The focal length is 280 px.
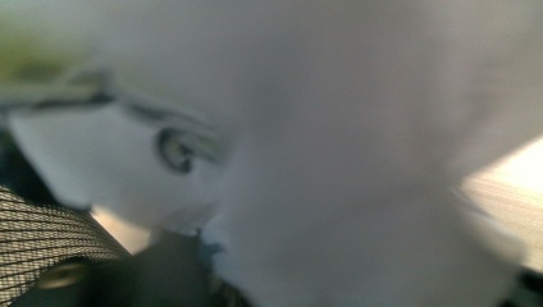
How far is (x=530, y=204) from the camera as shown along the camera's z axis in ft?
0.639

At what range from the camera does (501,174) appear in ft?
0.696

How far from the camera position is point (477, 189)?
0.209m

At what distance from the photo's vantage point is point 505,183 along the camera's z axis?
20.8 cm
